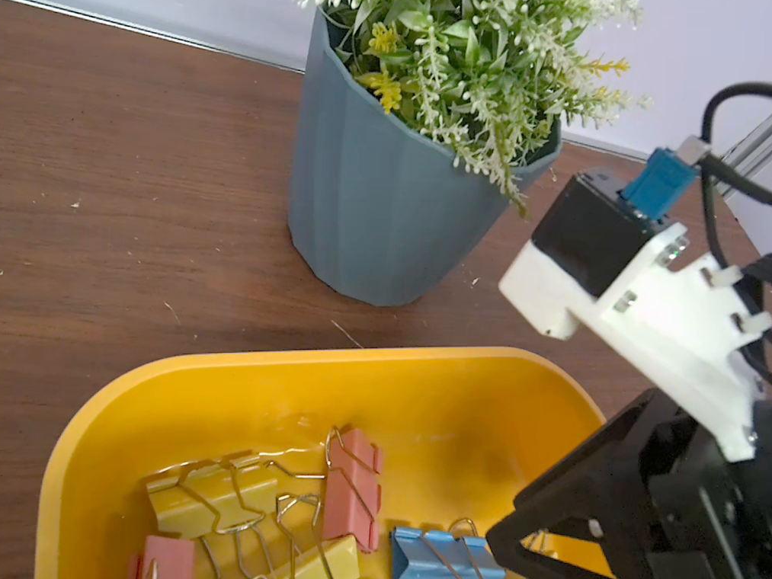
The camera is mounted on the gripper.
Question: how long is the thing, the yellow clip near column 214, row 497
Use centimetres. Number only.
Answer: 5.2

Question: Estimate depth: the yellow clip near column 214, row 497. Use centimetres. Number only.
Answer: 22.0

